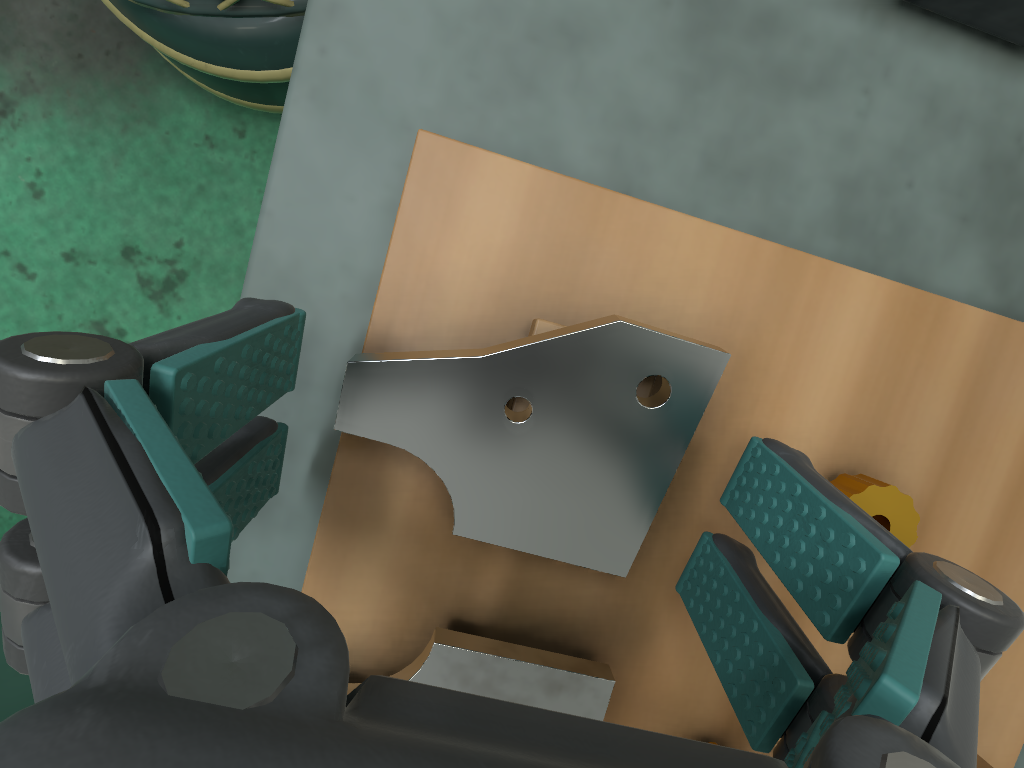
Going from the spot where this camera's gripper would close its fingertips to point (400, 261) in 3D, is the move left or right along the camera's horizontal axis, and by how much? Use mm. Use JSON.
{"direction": "left", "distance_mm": 33}

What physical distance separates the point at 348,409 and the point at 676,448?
93 mm

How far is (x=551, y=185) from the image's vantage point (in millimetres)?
148

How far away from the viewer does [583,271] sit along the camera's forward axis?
0.15 metres

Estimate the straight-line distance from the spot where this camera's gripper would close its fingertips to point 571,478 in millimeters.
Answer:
25

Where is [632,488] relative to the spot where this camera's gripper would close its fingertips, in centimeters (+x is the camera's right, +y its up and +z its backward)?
(3.6, -1.0, -1.8)

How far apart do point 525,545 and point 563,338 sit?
66mm

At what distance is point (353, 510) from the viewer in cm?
15.5

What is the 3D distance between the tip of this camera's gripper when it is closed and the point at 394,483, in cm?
4.7

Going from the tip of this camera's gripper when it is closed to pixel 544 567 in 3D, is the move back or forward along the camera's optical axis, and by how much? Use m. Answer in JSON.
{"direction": "forward", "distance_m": 0.035}

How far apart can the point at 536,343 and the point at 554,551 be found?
0.07 meters

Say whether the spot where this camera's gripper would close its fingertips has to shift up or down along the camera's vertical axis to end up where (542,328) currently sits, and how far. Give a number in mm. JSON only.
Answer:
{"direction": "up", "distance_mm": 37}

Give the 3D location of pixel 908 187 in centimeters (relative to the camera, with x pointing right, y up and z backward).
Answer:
(12.9, 6.4, -16.0)

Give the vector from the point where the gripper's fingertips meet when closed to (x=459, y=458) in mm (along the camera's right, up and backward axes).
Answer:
(-15, -1, -14)

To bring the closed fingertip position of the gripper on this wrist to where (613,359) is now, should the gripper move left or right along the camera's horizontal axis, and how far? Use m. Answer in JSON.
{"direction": "right", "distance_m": 0.028}

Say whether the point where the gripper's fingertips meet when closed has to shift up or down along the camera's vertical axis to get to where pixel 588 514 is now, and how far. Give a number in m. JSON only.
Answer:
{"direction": "down", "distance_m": 0.019}

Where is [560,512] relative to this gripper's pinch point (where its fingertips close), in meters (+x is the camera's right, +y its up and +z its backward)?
(0.015, -0.018, -0.020)

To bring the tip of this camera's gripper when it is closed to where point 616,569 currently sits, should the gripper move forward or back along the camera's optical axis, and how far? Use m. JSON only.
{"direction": "forward", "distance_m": 0.028}

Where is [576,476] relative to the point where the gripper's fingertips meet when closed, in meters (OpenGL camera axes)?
(0.019, -0.007, -0.016)

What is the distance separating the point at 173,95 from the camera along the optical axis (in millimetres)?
908
